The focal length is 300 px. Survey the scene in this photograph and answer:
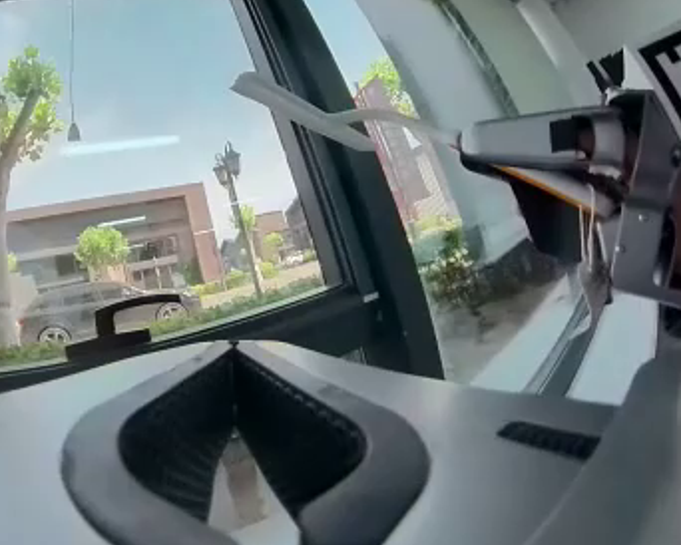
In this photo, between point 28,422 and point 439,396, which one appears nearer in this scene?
point 28,422

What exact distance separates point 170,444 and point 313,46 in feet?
2.159

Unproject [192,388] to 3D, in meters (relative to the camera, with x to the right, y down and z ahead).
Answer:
(-0.041, 0.037, 0.082)

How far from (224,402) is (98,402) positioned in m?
0.048

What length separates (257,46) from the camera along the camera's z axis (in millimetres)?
509

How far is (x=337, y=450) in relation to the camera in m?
0.075

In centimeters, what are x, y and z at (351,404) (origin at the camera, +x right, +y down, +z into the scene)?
(0.4, 3.3, 7.7)

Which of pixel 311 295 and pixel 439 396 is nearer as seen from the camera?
pixel 439 396

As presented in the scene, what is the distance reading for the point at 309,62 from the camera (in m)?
0.491

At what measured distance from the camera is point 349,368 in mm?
97

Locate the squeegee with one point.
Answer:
(317, 118)

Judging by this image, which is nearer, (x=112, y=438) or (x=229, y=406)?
(x=112, y=438)

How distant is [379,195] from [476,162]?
0.338 meters

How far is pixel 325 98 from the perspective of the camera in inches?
19.63

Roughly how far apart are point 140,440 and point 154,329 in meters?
0.381

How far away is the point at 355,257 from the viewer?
1.735 ft

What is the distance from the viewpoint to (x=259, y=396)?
96mm

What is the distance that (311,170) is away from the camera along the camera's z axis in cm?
52.6
